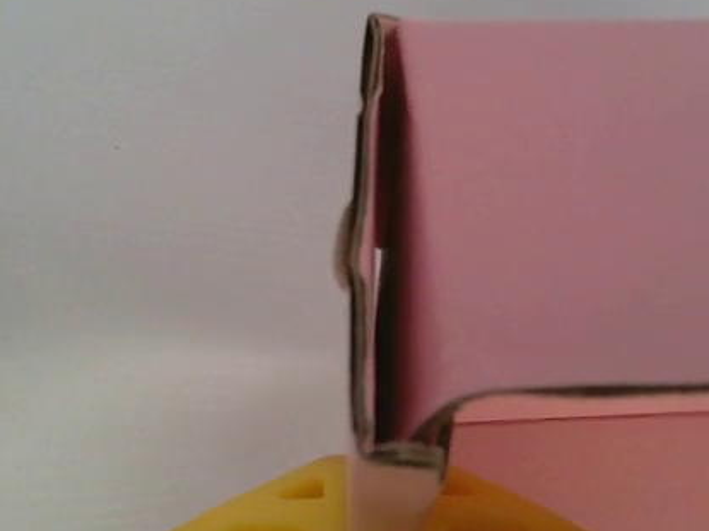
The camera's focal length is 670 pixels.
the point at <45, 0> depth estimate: 21 cm
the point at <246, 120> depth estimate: 22 cm
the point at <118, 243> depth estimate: 20 cm
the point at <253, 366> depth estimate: 21 cm
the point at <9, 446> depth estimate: 18 cm
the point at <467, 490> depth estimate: 8 cm
